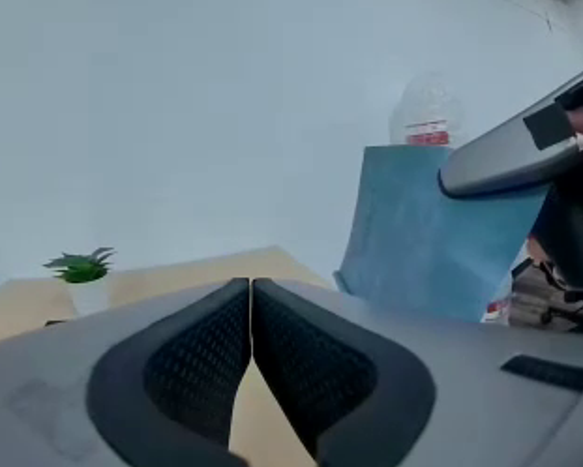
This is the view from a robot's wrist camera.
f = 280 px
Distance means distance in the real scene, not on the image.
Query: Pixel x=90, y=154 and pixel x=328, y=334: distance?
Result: ~99.5 centimeters
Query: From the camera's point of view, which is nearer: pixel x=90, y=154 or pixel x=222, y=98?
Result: Pixel x=90, y=154
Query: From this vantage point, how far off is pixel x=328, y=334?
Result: ~7.9 centimeters
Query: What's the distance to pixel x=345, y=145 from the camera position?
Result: ~113.6 centimeters
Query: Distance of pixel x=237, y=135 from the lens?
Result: ~95.1 centimeters
